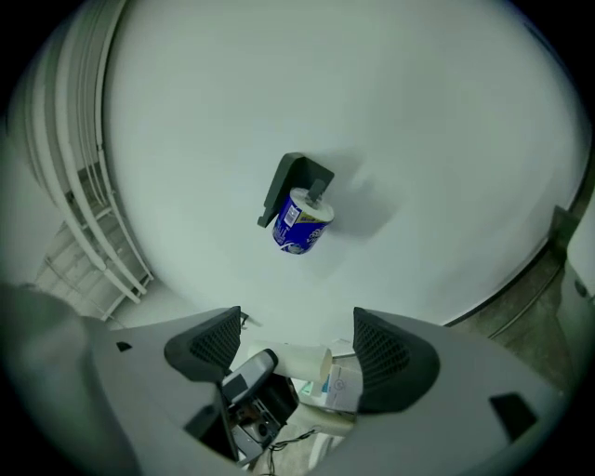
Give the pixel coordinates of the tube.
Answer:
(300, 360)

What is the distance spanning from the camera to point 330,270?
455mm

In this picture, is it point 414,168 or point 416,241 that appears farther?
point 416,241

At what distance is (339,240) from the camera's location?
1.250 feet

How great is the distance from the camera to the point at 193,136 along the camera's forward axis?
30.6 cm

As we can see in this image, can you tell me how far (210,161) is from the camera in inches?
13.52

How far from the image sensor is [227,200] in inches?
16.09

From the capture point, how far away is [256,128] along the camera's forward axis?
0.269m

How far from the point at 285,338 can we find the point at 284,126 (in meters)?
1.414

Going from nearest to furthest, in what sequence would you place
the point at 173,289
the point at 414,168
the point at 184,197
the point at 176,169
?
the point at 414,168, the point at 176,169, the point at 184,197, the point at 173,289

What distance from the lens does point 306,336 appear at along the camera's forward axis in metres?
0.905

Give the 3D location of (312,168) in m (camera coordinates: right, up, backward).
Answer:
(0.034, 0.157, -0.294)

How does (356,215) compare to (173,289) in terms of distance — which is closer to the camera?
(356,215)

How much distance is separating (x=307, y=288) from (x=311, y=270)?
0.117 metres

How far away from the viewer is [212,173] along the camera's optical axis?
36.5cm

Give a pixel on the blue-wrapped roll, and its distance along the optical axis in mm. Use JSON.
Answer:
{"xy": [300, 225], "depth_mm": 240}

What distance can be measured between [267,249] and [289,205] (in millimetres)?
283

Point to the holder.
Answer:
(294, 183)

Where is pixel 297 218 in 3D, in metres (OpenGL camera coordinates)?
(-0.001, 0.035, -0.233)

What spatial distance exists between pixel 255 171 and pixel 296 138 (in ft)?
0.439
